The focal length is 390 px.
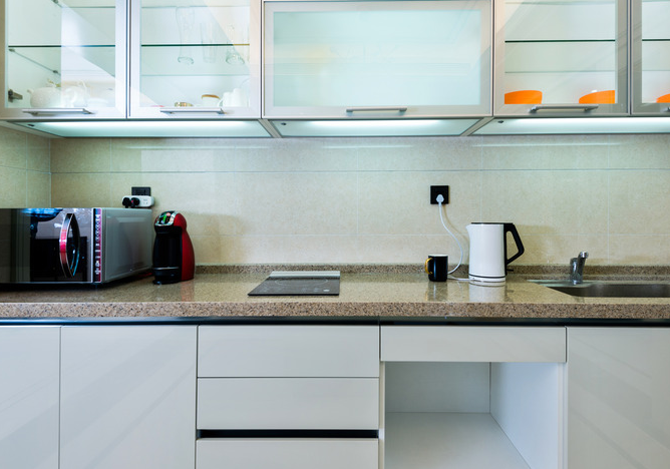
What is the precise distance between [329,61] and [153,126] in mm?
768

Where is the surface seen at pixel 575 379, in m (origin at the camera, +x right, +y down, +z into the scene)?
(0.72, 0.44, 1.17)

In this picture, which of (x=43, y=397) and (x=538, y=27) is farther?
(x=538, y=27)

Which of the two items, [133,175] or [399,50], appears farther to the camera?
[133,175]

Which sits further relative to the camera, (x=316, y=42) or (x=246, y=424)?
(x=316, y=42)

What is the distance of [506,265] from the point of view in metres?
1.60

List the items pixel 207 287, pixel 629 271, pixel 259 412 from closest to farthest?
pixel 259 412, pixel 207 287, pixel 629 271

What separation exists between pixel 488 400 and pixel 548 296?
0.77 meters

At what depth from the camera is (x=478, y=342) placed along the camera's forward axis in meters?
1.18

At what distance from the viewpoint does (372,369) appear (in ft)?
3.88

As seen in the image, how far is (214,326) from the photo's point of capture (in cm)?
119

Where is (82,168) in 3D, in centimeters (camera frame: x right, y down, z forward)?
(-120, -31, 187)

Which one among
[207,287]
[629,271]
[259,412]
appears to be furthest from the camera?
[629,271]

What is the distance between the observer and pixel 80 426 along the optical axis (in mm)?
1183

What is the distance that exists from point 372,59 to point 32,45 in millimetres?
1323

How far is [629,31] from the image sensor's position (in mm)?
1453

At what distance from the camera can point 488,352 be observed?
1.18 metres

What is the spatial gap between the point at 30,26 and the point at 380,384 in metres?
1.87

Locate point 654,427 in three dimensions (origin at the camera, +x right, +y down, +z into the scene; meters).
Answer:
(0.95, 0.57, 1.15)

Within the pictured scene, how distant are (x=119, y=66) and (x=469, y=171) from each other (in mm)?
1516

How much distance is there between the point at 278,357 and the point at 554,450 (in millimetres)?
906

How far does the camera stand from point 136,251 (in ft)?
5.29

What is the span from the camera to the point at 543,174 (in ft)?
5.96
